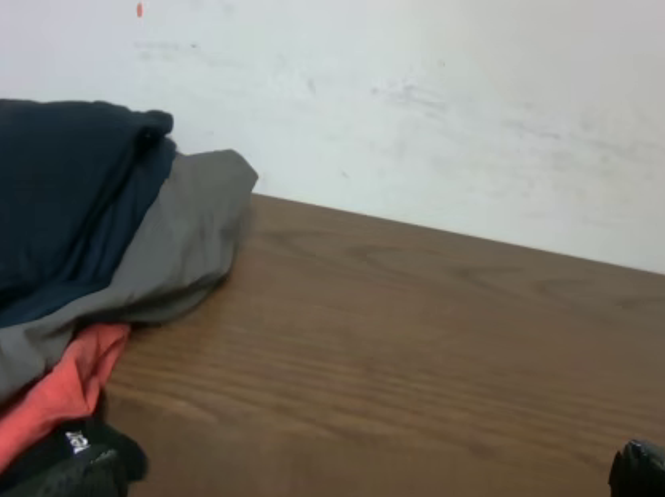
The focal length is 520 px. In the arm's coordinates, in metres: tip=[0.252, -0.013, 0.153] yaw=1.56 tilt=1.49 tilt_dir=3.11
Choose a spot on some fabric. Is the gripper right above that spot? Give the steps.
Fabric: pixel (59, 400)
Where the gripper would land: below the image
Error right in the image: about -0.121 m
Error up in the image: about 0.122 m
Image right, in the arm's axes = (cos(yaw), sin(yaw)) = (cos(1.56), sin(1.56)) = (0.011, 1.000)
Image up, in the arm's axes = (-sin(yaw), cos(yaw)) = (-1.000, 0.011)
Move = error right * image right + error up * image up = -0.121 * (0.011, 1.000) + 0.122 * (-1.000, 0.011) = (-0.123, -0.120) m
New position = tip + move = (0.252, -0.013) + (-0.123, -0.120) = (0.129, -0.133) m
Length of the move = sqrt((-0.123)^2 + (-0.120)^2) = 0.172 m
Lined up (within 0.02 m)? 0.172 >= 0.02, so no
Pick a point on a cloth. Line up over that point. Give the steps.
Cloth: pixel (10, 185)
Where the gripper would land: below the image
Error right in the image: about -0.228 m
Error up in the image: about 0.272 m
Image right, in the arm's axes = (cos(yaw), sin(yaw)) = (cos(1.56), sin(1.56)) = (0.011, 1.000)
Image up, in the arm's axes = (-sin(yaw), cos(yaw)) = (-1.000, 0.011)
Move = error right * image right + error up * image up = -0.228 * (0.011, 1.000) + 0.272 * (-1.000, 0.011) = (-0.275, -0.225) m
New position = tip + move = (0.252, -0.013) + (-0.275, -0.225) = (-0.023, -0.238) m
Length of the move = sqrt((-0.275)^2 + (-0.225)^2) = 0.355 m
Lined up before moving (within 0.02 m)? 0.355 >= 0.02, so no
